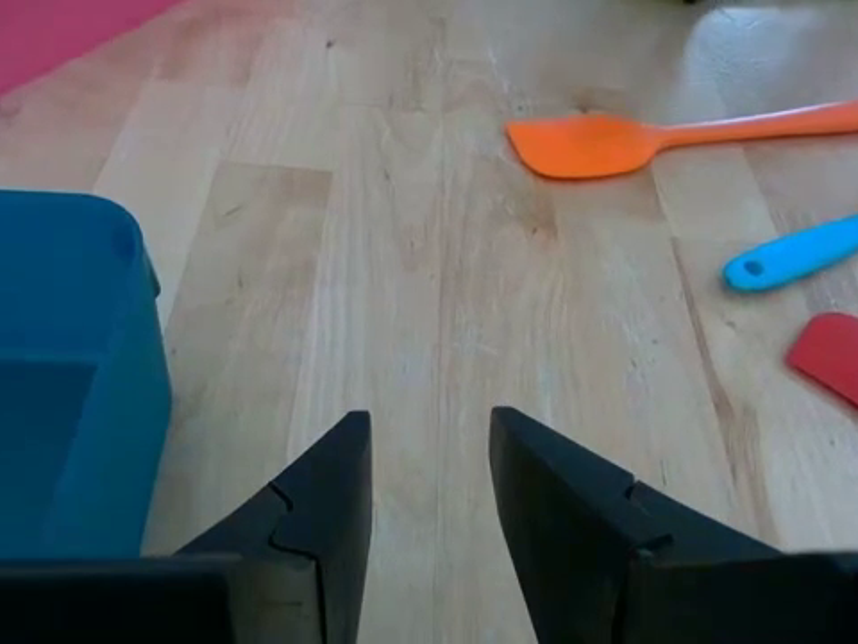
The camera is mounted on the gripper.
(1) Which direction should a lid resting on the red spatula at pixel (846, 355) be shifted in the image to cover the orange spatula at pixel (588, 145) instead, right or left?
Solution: left
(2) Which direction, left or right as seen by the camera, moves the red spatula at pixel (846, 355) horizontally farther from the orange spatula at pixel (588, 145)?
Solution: right
